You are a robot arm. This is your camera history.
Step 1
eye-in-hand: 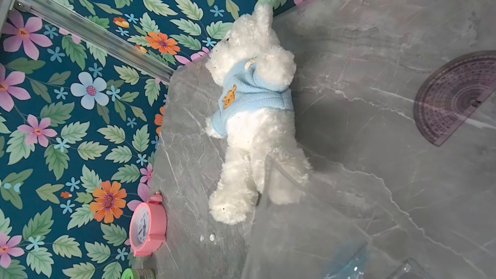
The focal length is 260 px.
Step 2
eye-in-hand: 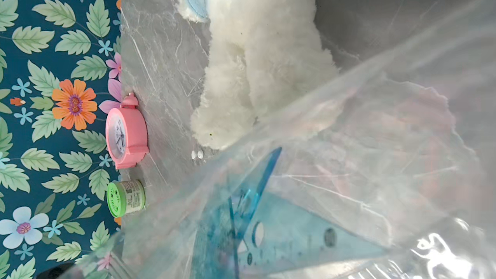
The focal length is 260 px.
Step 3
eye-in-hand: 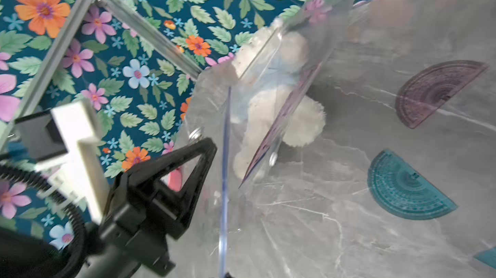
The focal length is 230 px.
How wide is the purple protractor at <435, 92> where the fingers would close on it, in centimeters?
A grasp on the purple protractor at <435, 92> requires a jaw opening of about 5.3 centimeters.

